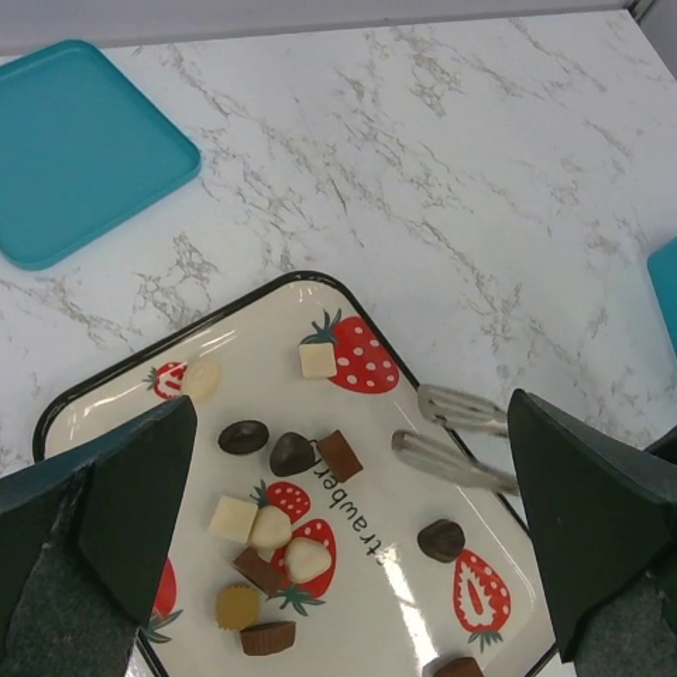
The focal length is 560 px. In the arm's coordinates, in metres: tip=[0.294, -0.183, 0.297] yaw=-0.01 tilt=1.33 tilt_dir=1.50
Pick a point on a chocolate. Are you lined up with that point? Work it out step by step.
Chocolate: pixel (336, 452)
Going straight down, the gripper lands at: (271, 526)
Error right in the picture ≈ 0.045 m
Error up in the picture ≈ 0.054 m
Picture right, in the arm's axes = (cos(yaw), sin(yaw)) = (cos(-0.01), sin(-0.01)) = (1.000, -0.010)
Picture up, in the arm's axes = (-sin(yaw), cos(yaw)) = (0.010, 1.000)
Move = error right × picture right + error up × picture up = 0.045 × (1.000, -0.010) + 0.054 × (0.010, 1.000) = (0.046, 0.054) m
New position = tip + move = (0.294, -0.183) + (0.046, 0.054) = (0.340, -0.129) m
Distance to move = √(0.046² + 0.054²) = 0.071 m
Lined up (within 0.02 m)? 0.071 ≥ 0.02, so no
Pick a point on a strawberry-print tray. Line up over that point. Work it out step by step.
Strawberry-print tray: pixel (392, 612)
Going straight down, the gripper lands at: (271, 526)
Error right in the picture ≈ 0.092 m
Error up in the picture ≈ -0.055 m
Picture right, in the arm's axes = (cos(yaw), sin(yaw)) = (cos(-0.01), sin(-0.01)) = (1.000, -0.010)
Picture up, in the arm's axes = (-sin(yaw), cos(yaw)) = (0.010, 1.000)
Move = error right × picture right + error up × picture up = 0.092 × (1.000, -0.010) + (-0.055) × (0.010, 1.000) = (0.091, -0.056) m
New position = tip + move = (0.294, -0.183) + (0.091, -0.056) = (0.385, -0.239) m
Distance to move = √(0.091² + (-0.056)²) = 0.107 m
Lined up before the move (within 0.02 m)? 0.107 ≥ 0.02, so no
